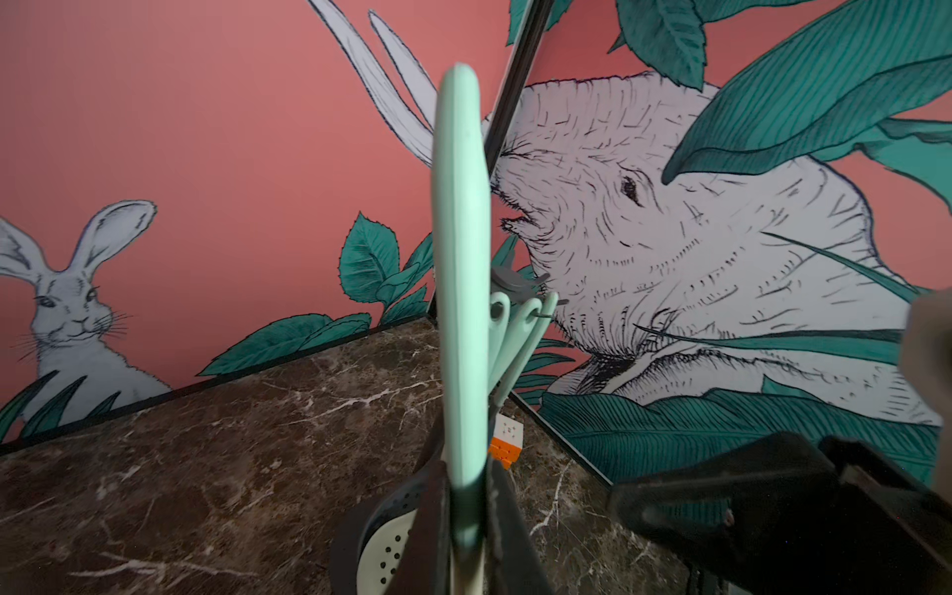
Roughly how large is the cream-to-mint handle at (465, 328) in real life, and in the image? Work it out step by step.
Real span ≈ 10.1 cm
Opposite edges: (455, 65), (475, 550)
Span in pixels = √((475 - 455)² + (550 - 65)²) = 485 px
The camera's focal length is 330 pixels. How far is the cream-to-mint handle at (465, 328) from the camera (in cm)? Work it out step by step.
Depth = focal length × real span / span in pixels = 330 × 10.1 / 485 = 6.9 cm
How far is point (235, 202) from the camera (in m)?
0.475
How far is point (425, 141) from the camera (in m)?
0.665
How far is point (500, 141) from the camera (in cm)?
77.1
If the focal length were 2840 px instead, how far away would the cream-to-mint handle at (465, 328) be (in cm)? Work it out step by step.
Depth = focal length × real span / span in pixels = 2840 × 10.1 / 485 = 59.1 cm
